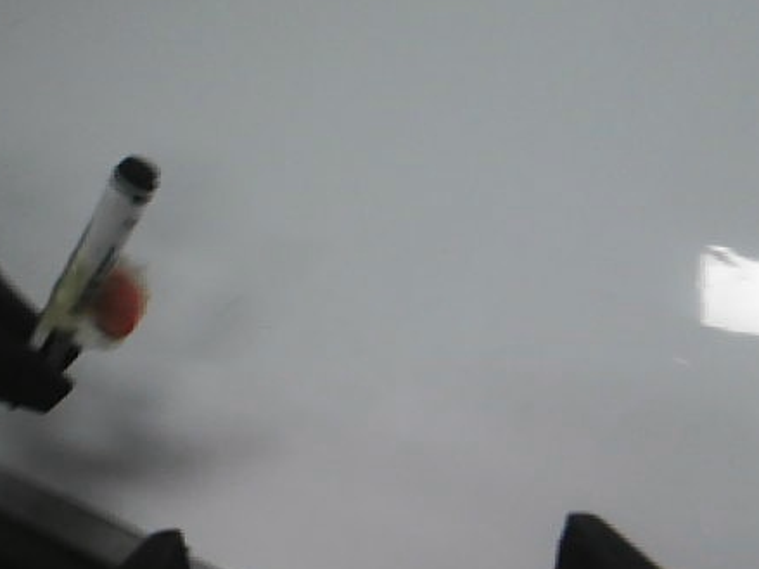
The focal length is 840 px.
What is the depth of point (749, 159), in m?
0.355
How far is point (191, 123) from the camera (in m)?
0.495
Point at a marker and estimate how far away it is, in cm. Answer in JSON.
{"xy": [132, 185], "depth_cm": 31.1}
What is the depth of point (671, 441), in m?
0.329
